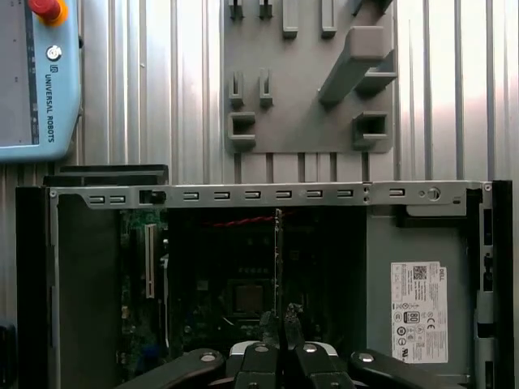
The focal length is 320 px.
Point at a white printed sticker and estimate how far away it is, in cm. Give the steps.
Location: (418, 283)
Edge pixels: (418, 263), (420, 362)
Apparent size = √((420 - 418)² + (362 - 263)²) = 99 px
Real size ≈ 7.6 cm
Depth = focal length × real size / apparent size = 320 × 7.6 / 99 = 24.6 cm
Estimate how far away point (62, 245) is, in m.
0.25
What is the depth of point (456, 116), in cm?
39.6
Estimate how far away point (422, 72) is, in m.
0.40
